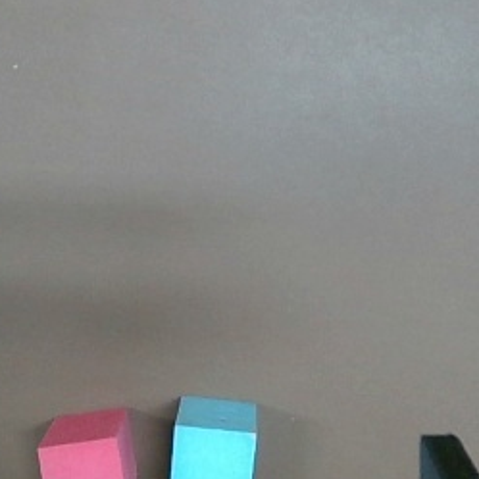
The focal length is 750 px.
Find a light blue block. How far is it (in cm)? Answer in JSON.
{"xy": [216, 431], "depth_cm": 55.1}
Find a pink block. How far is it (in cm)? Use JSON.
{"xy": [87, 462], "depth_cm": 54.8}
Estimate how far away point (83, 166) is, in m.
0.583
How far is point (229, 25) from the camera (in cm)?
57.5
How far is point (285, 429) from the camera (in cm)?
60.6
